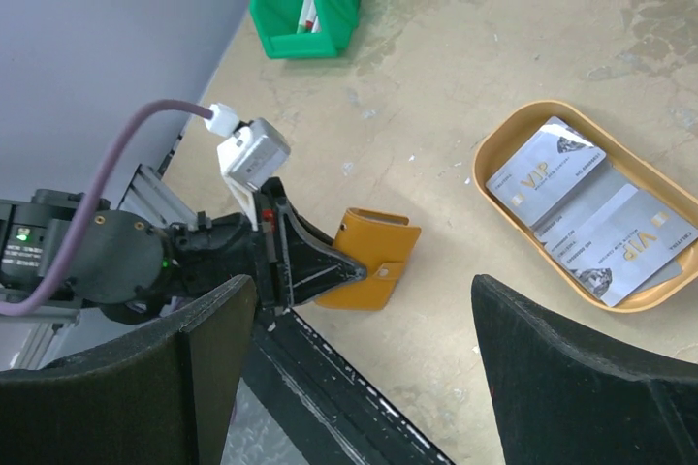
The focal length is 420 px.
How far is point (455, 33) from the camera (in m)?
0.47
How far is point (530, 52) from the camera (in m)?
0.42
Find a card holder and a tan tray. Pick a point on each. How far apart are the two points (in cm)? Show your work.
Card holder: at (377, 236), depth ≈ 39.1 cm
Tan tray: at (502, 142), depth ≈ 38.6 cm
Difference in the image plane ≈ 14.4 cm
Depth difference = 39.1 - 38.6 = 0.5 cm
Straight-line distance = √(difference in the image plane² + depth difference²) = √(14.4² + 0.5²) = 14.4 cm
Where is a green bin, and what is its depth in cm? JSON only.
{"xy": [314, 48], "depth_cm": 52.8}
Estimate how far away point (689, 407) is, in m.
0.05
